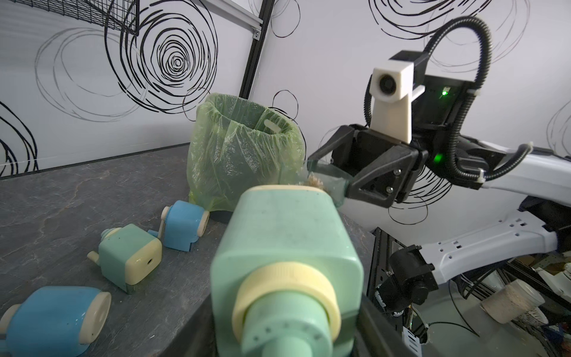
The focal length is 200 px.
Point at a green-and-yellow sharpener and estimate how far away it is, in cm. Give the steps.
Location: (286, 268)
Opposite edges: (210, 271), (362, 271)
Size in pixels = 362 − 210 = 152 px
Actual size ≈ 5.4 cm
Depth = focal length × actual size ÷ size in pixels = 200 × 5.4 ÷ 152 = 7.1 cm
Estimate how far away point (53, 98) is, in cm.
40.7
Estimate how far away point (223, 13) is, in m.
0.62
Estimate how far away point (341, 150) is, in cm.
26.1
